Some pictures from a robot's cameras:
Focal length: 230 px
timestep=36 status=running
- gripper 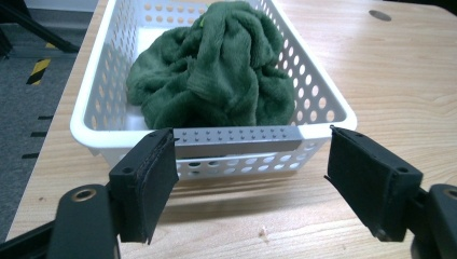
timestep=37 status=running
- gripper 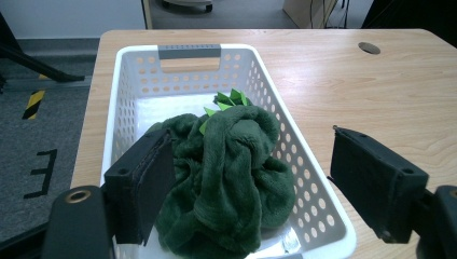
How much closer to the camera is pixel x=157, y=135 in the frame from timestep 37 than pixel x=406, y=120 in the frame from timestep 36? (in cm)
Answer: 19.5 cm.
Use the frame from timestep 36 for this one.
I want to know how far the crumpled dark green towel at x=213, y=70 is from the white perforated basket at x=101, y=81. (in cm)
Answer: 7.5 cm.
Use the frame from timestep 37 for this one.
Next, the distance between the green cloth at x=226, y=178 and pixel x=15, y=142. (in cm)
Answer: 111.1 cm.
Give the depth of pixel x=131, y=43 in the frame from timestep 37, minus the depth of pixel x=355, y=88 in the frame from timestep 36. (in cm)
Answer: 10.6 cm.
